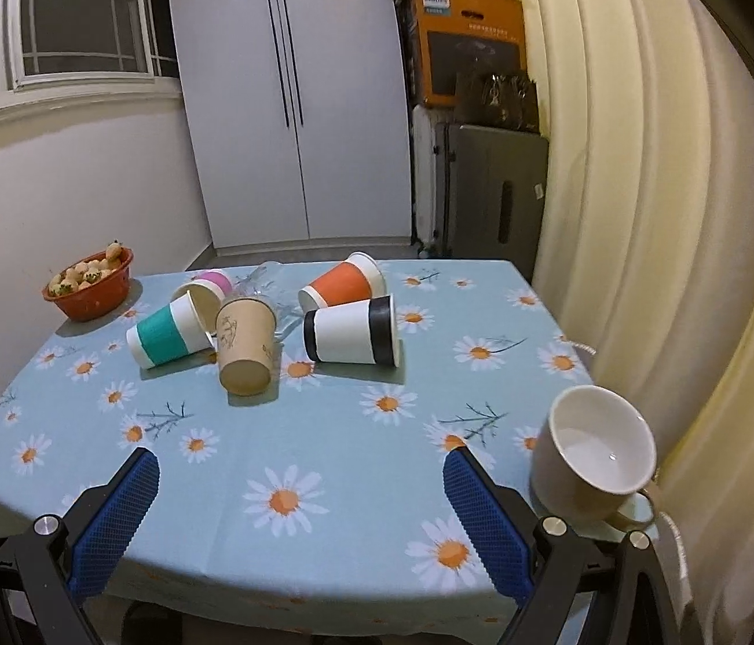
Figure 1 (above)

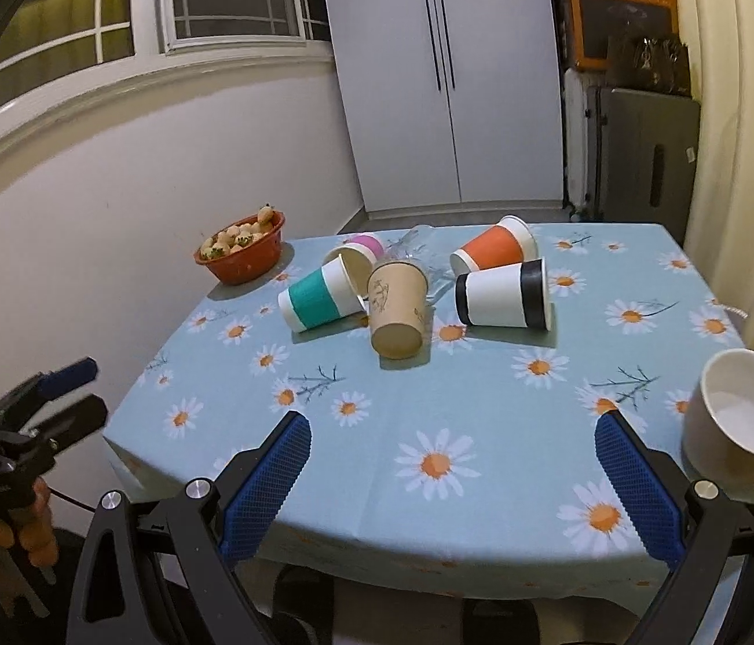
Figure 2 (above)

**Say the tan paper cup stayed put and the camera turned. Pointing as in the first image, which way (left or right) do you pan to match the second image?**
left

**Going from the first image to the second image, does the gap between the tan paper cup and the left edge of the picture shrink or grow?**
grow

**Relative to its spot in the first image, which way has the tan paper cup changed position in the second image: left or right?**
right

